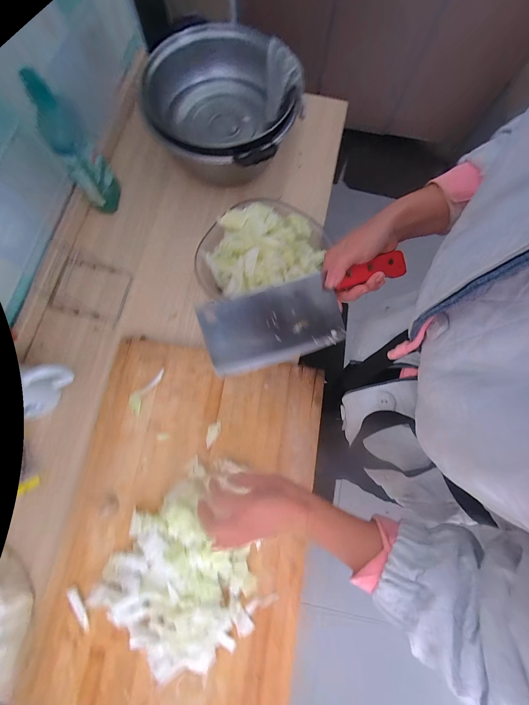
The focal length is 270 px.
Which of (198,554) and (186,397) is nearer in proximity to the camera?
(198,554)

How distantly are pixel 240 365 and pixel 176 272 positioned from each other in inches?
12.20

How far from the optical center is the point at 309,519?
29.1cm

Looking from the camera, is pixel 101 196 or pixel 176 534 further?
pixel 101 196

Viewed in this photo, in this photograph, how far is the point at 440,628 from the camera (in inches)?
7.63

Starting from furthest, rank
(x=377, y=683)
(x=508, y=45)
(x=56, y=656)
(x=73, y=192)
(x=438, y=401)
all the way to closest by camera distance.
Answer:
1. (x=377, y=683)
2. (x=508, y=45)
3. (x=73, y=192)
4. (x=56, y=656)
5. (x=438, y=401)

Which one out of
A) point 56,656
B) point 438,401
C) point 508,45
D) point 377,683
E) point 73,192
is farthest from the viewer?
point 377,683

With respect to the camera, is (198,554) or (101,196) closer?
(198,554)

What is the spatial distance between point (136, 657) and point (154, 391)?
36.5 centimetres

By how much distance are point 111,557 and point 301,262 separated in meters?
0.534

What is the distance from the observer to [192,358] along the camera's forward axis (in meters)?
0.461

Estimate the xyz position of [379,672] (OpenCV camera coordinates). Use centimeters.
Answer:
(57.0, 159.1, 132.8)

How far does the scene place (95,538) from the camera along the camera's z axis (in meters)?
0.401

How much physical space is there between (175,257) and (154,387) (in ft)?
0.869

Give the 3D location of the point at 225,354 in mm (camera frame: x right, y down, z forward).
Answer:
(-45, 2, 307)

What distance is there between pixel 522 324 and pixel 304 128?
0.651m

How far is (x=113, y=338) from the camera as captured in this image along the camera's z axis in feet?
1.645

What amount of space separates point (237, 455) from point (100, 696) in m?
0.345

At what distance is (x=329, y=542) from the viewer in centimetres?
27.9

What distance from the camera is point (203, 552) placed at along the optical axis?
1.206 ft

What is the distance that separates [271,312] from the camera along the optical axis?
31.6cm

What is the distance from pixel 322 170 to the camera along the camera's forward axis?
592 millimetres

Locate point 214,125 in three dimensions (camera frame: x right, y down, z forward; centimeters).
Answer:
(-9.8, -44.5, 52.5)
